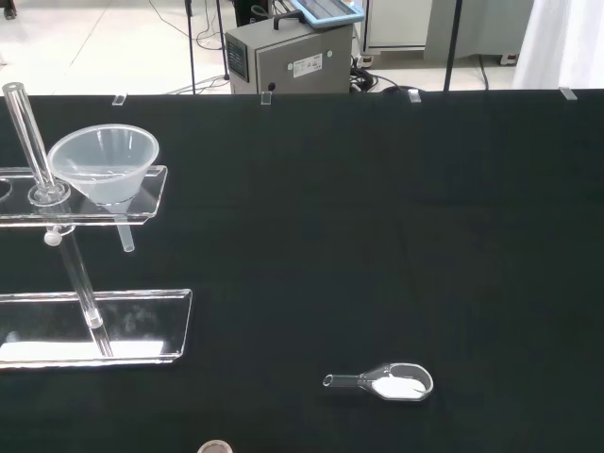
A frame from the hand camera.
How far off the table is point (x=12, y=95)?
275 mm.
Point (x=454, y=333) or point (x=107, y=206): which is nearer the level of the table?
Point (x=454, y=333).
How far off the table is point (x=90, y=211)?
183 mm.
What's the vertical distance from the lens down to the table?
490 mm.
